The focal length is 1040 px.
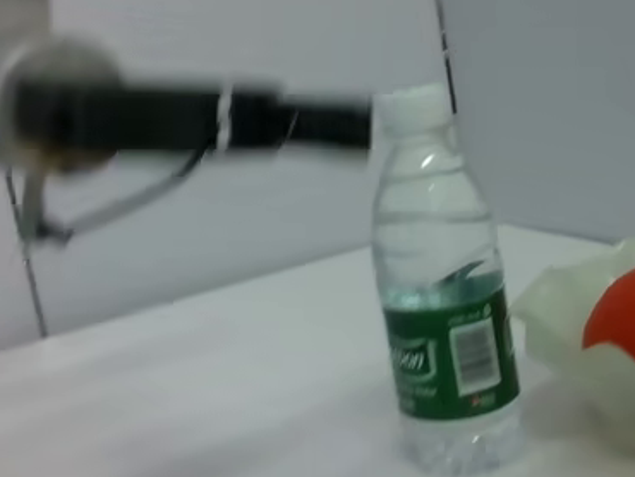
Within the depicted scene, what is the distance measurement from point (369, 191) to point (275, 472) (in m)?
0.480

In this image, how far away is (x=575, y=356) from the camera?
0.458 meters

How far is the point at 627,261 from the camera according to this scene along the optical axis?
1.949ft

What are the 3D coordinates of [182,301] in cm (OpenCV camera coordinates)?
(-11.4, 5.3, 90.6)

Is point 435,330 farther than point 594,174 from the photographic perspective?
No

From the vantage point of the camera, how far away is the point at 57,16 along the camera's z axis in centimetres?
86.0

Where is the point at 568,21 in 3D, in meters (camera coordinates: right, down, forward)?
(0.199, -0.173, 0.806)

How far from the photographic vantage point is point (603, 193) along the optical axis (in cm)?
82.3

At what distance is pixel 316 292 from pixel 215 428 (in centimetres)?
26.0

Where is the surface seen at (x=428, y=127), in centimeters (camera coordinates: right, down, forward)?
(5.0, -5.0, 46.3)

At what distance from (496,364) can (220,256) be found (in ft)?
1.634

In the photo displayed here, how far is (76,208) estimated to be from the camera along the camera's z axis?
0.893 m

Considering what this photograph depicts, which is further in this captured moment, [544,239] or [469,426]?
[544,239]

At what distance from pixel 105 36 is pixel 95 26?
11 mm

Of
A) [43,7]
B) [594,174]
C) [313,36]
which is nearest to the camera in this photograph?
[43,7]

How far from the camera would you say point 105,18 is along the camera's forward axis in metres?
0.873

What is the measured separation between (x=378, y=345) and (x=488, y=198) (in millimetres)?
328

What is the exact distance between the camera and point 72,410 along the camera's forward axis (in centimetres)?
68.8

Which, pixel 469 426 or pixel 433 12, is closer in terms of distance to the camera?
pixel 469 426

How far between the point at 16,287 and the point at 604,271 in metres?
0.509

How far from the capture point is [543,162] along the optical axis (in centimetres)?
88.6

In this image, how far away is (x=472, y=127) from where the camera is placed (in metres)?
0.974

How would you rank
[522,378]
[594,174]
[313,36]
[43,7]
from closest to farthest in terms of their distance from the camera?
[43,7] < [522,378] < [594,174] < [313,36]
